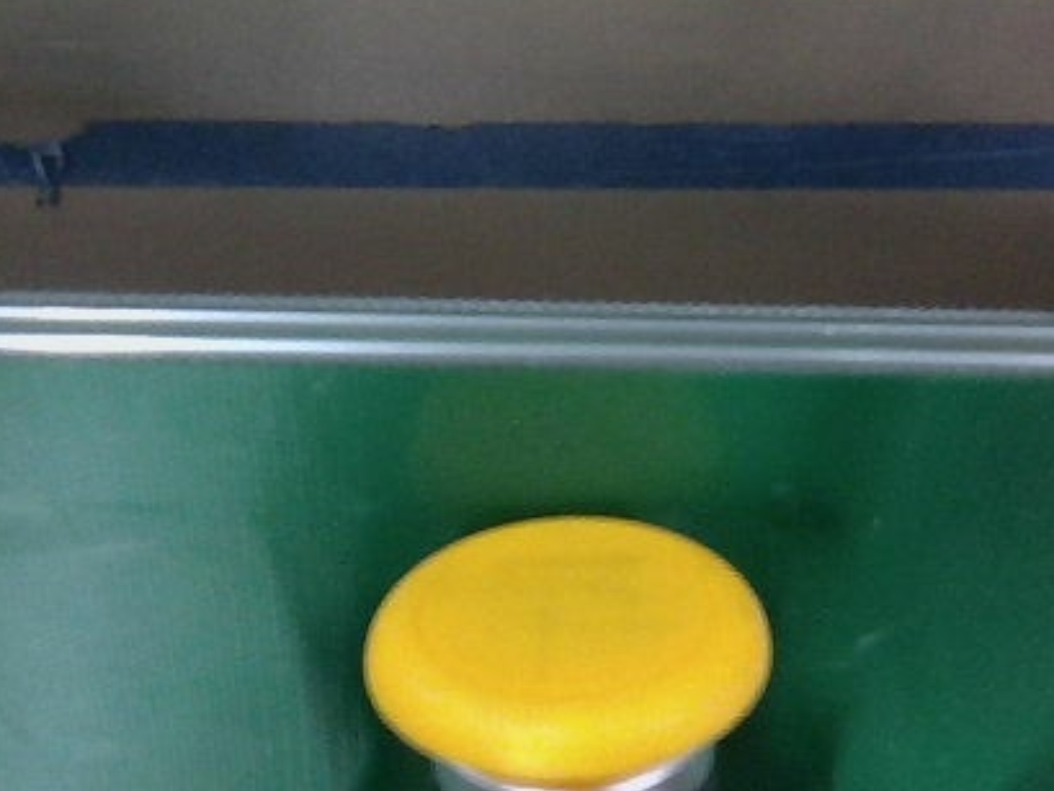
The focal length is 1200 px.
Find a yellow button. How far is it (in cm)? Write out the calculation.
Pixel: (573, 650)
Endpoints: (367, 653), (769, 653)
Apparent span = 769 − 367 = 402 px
Actual span ≈ 4.3 cm
Distance from the camera = focal length × actual span ÷ apparent span = 1200 × 4.3 ÷ 402 = 12.8 cm
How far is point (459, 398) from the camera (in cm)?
12.9
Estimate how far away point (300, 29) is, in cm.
17.9
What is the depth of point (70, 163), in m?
0.185
